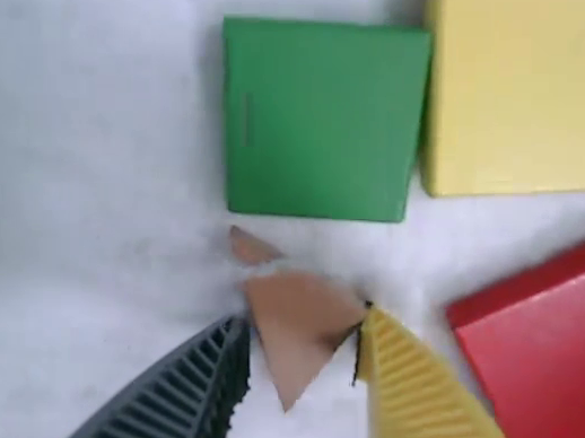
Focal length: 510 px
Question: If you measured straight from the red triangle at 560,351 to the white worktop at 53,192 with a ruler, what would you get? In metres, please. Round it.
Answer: 0.12 m

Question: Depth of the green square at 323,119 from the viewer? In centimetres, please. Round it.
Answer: 10 cm

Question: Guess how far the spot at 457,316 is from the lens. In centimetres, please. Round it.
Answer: 12 cm

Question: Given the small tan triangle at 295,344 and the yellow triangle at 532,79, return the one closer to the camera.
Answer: the yellow triangle

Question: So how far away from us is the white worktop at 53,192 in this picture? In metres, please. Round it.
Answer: 0.11 m

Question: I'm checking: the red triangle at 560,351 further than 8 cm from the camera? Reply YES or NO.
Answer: YES

